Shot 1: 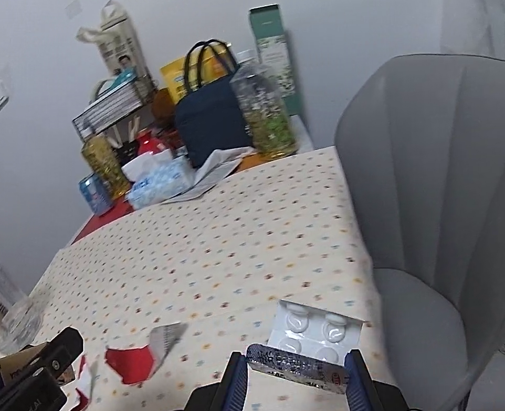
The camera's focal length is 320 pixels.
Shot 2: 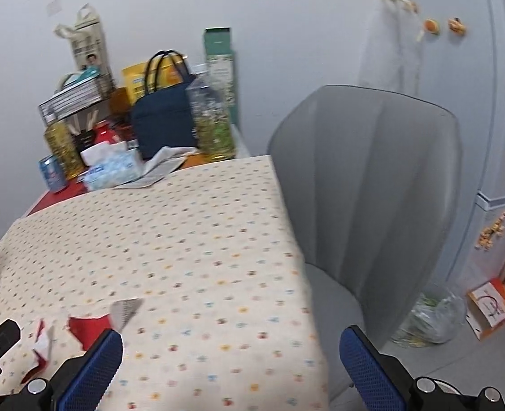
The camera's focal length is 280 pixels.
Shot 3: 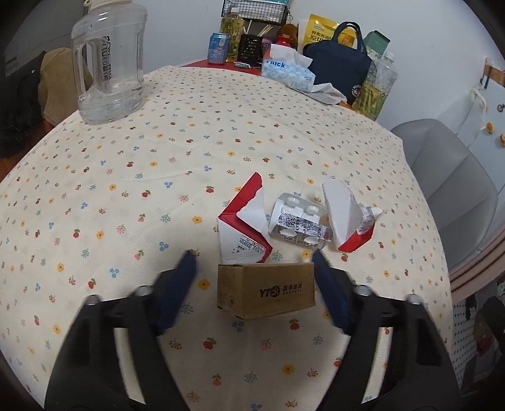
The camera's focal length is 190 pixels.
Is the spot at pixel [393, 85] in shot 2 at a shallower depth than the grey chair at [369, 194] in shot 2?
No.
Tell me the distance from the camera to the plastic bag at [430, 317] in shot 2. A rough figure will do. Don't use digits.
Seventy-seven centimetres.
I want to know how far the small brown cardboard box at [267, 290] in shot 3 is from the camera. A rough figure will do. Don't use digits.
Eight centimetres.
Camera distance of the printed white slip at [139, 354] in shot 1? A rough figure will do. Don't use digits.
Thirty-one centimetres.
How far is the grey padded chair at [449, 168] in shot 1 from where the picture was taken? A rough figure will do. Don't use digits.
Forty-nine centimetres.
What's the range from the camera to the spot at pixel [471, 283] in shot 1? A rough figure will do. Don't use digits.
Forty-five centimetres.
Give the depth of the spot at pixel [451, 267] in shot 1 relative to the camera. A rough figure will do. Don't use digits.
Fifty-two centimetres.
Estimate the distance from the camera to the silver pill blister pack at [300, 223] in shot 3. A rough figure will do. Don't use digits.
Thirteen centimetres.
